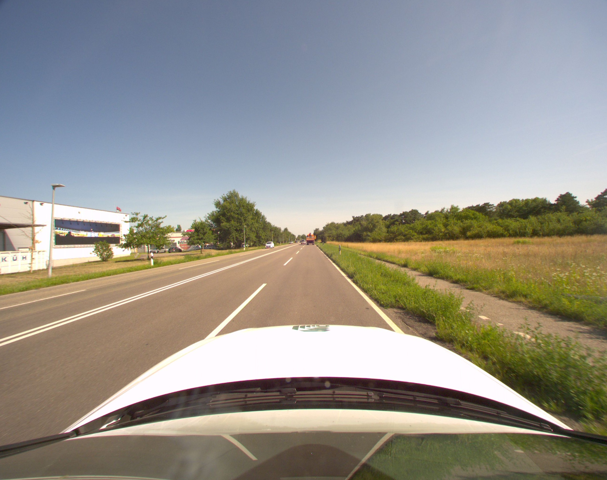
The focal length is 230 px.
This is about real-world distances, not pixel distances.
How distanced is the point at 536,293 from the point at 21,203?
50105 mm

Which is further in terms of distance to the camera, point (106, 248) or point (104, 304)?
point (106, 248)

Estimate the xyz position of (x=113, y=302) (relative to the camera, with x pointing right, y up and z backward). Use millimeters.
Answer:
(-5085, -1642, -5941)

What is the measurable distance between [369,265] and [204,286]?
726 cm

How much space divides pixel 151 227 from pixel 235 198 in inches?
1330

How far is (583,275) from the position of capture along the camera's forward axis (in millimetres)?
6052

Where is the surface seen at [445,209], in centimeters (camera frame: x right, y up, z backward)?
(4388, 931, -7249)

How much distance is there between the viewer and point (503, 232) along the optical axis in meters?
47.1

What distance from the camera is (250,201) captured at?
6346 cm

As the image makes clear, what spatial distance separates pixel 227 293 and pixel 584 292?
854 centimetres

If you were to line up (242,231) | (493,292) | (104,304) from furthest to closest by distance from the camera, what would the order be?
(242,231), (493,292), (104,304)

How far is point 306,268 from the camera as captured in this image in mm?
12284

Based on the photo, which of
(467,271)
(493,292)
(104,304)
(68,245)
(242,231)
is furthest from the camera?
(242,231)

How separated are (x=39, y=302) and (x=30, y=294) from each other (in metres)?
3.18

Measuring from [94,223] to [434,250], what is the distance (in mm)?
52282

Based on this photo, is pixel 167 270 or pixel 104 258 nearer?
pixel 167 270

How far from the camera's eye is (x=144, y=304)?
5646mm

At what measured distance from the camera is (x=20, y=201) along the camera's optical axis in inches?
1180

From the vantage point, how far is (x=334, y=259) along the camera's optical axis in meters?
15.7

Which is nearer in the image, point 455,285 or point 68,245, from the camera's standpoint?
point 455,285

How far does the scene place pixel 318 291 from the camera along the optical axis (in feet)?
22.2

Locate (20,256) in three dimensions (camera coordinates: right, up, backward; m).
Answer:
(-31.84, -1.94, -25.13)

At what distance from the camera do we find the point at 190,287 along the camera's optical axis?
747cm
